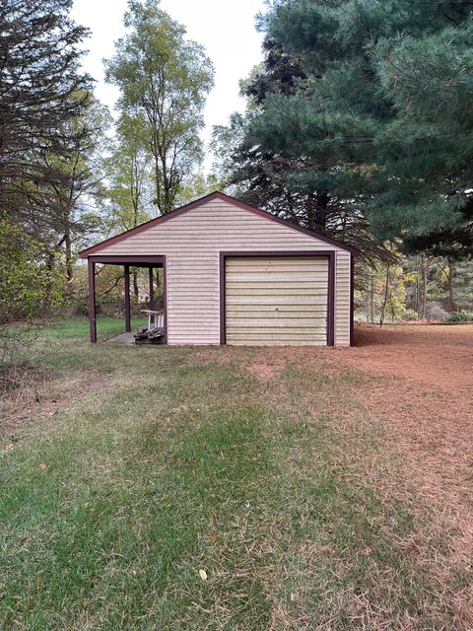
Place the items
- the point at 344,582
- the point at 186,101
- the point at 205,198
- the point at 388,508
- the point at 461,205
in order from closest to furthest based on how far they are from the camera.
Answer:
the point at 344,582, the point at 388,508, the point at 461,205, the point at 205,198, the point at 186,101

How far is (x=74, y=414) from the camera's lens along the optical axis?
385cm

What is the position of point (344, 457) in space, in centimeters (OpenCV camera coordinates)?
(85, 112, 280)

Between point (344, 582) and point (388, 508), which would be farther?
point (388, 508)

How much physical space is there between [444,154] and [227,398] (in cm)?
432

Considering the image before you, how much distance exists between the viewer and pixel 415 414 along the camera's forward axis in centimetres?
377

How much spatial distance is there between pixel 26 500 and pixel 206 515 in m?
1.19

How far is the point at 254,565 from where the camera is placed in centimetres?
176

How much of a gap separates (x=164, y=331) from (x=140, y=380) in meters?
3.89

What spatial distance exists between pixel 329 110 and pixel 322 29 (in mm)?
1165

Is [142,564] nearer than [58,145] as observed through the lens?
Yes

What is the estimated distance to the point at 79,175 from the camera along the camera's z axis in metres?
15.4

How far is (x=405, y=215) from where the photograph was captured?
17.3ft

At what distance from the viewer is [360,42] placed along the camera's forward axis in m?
5.08

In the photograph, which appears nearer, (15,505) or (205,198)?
(15,505)

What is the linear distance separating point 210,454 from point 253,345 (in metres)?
5.60

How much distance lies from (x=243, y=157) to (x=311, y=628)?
12.9 metres

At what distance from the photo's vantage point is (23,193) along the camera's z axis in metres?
13.0

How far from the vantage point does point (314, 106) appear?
236 inches

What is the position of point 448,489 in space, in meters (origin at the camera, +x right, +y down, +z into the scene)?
(1.42, 1.16, 2.39)

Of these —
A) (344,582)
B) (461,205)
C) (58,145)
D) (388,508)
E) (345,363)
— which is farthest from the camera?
(58,145)

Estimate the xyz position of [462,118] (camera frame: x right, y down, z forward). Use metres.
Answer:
(2.54, -2.21, 4.02)

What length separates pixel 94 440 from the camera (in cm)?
317
